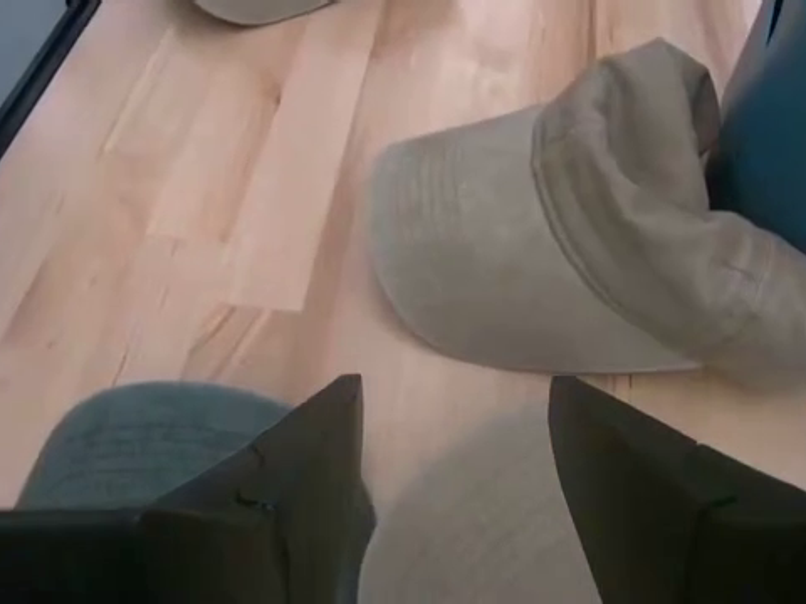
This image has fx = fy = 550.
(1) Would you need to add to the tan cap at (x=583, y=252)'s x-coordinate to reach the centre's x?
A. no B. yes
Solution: A
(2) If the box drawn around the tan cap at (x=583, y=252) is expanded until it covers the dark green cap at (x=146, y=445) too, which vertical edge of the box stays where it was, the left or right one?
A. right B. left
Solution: A
